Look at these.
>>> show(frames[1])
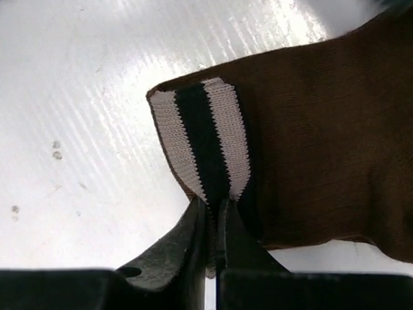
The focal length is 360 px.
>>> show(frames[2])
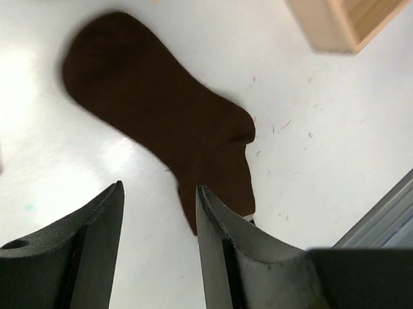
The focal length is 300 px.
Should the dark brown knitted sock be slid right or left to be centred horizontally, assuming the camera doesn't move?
right
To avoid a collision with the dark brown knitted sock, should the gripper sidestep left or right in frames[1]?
left
